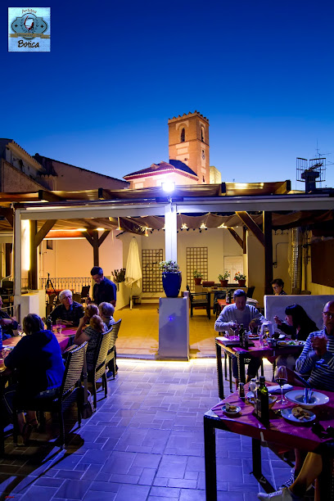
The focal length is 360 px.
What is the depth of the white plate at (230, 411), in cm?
243.5
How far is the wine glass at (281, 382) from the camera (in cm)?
276.7
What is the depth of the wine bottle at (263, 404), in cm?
233.4
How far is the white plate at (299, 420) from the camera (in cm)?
234.2
